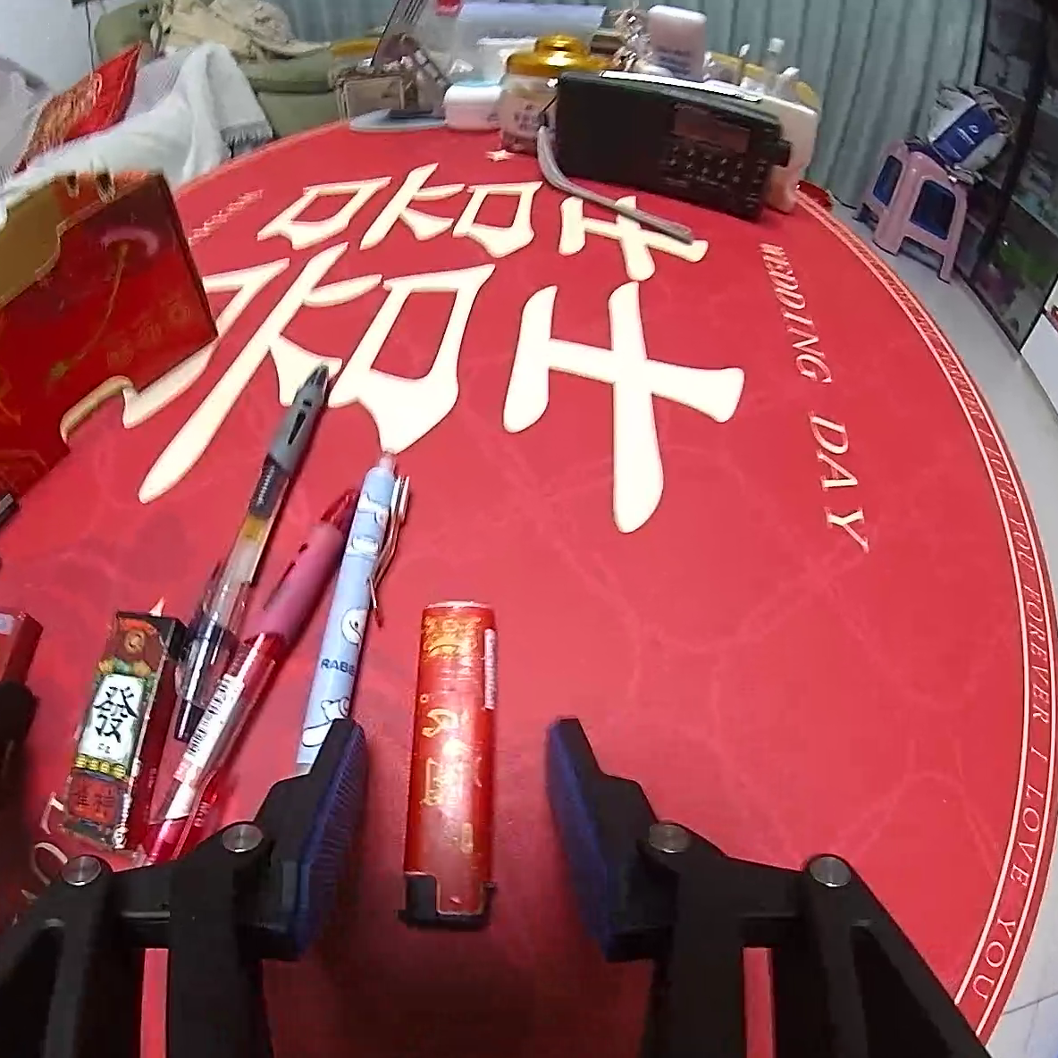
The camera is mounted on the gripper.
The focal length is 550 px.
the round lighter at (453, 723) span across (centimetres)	1.8
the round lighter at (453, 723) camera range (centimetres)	12.1
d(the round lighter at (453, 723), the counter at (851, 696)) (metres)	0.114
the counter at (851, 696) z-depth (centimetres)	12.7
